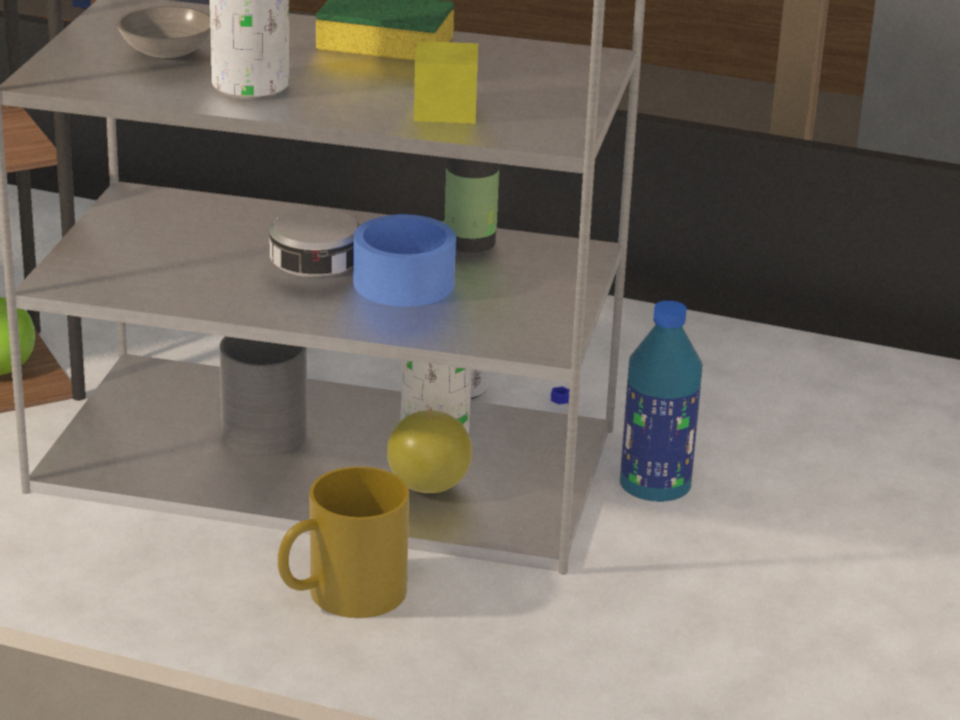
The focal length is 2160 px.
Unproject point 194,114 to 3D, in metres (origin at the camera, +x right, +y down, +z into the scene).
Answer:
(-0.239, -0.205, 1.806)

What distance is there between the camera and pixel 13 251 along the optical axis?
8.122ft

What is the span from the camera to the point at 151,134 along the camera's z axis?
2612mm

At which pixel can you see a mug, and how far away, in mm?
(263, 396), 2043 mm

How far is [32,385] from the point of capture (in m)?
2.195

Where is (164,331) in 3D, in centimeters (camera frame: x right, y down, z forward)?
(-33.9, -3.1, 231.8)

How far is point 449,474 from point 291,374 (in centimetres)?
18.4

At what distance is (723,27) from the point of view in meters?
4.899

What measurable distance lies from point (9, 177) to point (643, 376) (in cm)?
105.9

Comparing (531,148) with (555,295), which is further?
(555,295)

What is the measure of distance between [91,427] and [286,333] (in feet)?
1.052

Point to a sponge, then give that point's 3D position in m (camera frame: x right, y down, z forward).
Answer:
(383, 26), at (-0.086, -0.297, 1.920)

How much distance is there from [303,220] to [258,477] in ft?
0.813

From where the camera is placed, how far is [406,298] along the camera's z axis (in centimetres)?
193.2

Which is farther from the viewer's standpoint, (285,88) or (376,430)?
(376,430)

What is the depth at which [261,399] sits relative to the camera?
204.5 cm

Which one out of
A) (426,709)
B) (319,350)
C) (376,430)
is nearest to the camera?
(426,709)

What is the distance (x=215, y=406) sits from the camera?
2.156 meters

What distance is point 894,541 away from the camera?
78.96 inches
